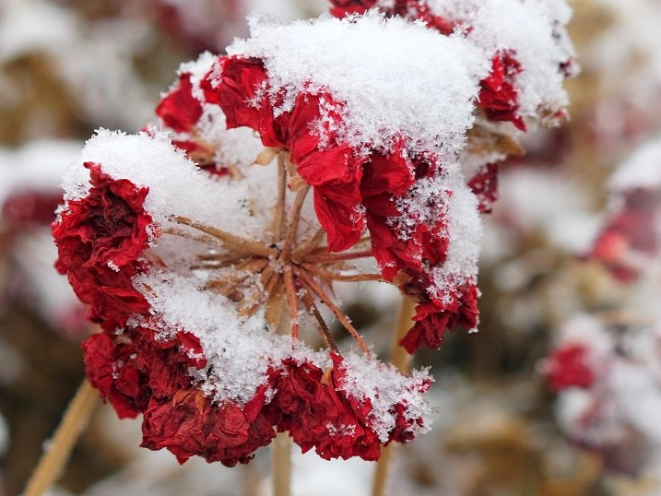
Depth of the red flower cluster @ 181,354 from the viewer? Roughly is fine. 218 mm.
Depth of the thin brown stem @ 41,481 from the viewer? Roughly is fine. 269 mm.
Depth of the point at 376,138 from the viewer? Roughly is fine. 208 mm.
Depth of the point at 120,367 from the viewer? Roughly is fine. 227 mm.
Depth of the point at 403,423 from the viewer? Roughly is fine. 220 mm.
